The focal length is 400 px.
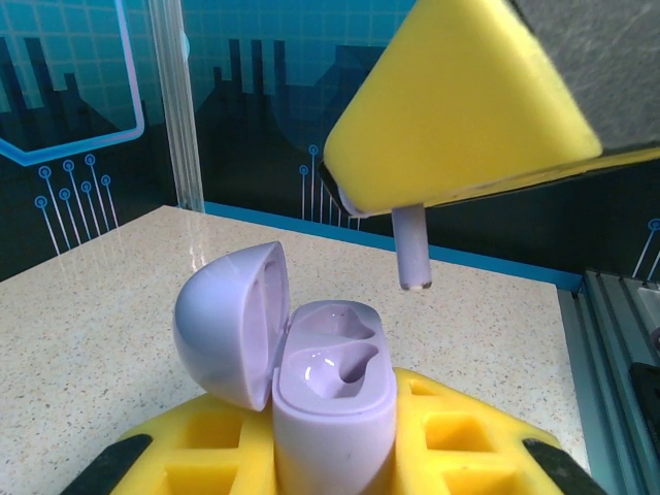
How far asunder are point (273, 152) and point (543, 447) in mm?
718

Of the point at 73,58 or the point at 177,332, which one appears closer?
the point at 177,332

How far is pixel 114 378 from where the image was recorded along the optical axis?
392 millimetres

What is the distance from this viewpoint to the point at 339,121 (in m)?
0.072

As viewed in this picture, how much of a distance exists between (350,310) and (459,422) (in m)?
0.030

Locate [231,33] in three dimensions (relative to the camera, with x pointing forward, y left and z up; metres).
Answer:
(0.670, 0.165, 0.359)

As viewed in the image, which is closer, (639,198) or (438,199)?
(438,199)

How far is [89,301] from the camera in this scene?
0.504 m

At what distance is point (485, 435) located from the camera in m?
0.066

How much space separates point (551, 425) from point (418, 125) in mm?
389

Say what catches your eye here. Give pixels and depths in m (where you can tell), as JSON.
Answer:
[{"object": "lilac case", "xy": [335, 398]}, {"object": "lilac earbud", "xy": [413, 246], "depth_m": 0.078}, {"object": "lid", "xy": [229, 322], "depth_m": 0.062}]

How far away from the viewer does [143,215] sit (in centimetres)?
74.9

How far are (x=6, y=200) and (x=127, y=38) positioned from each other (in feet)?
1.038

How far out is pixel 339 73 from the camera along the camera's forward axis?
0.631 meters

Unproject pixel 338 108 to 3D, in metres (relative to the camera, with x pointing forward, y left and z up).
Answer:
(0.655, -0.014, 0.226)

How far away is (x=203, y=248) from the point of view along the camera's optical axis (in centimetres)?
64.2

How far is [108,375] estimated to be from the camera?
0.395m

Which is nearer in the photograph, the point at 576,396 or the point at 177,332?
the point at 177,332
